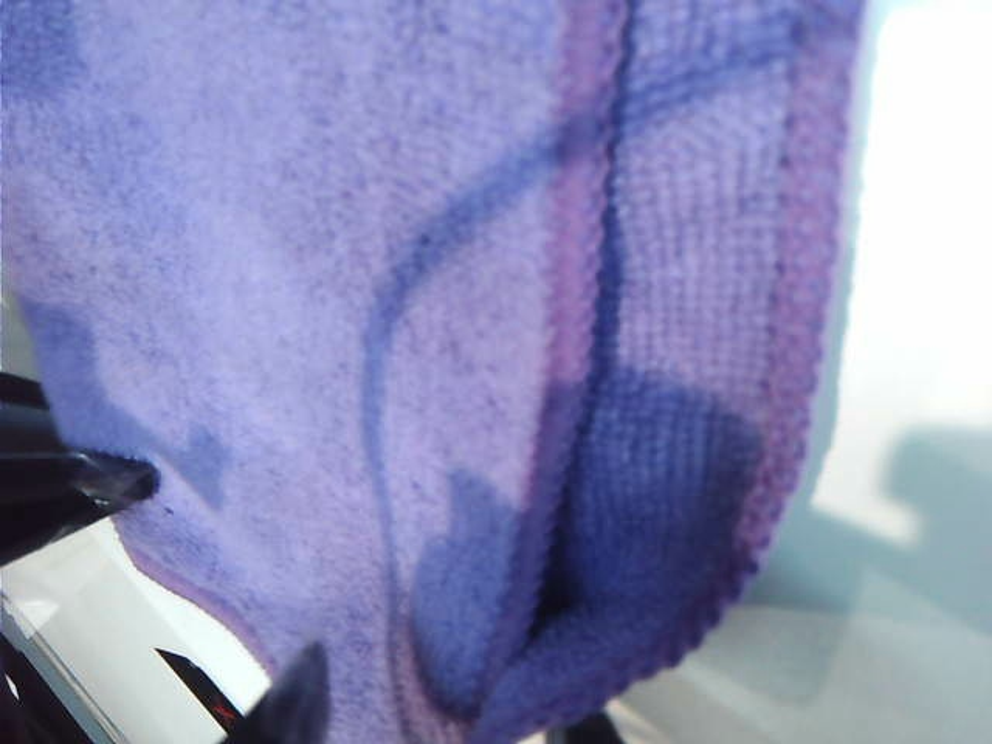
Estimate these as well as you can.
Operator: Sideways distance, fingertips to the cloth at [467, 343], in centimetres?
Robot: right 0.4 centimetres
Operator: To aim straight at the cloth, how far up or down in the gripper frame should the gripper travel, in centimetres?
Robot: up 3.7 centimetres
Operator: What is the forward (approach-axis) distance from the jaw tips to the cloth, in centimetres?
Robot: 1.7 centimetres
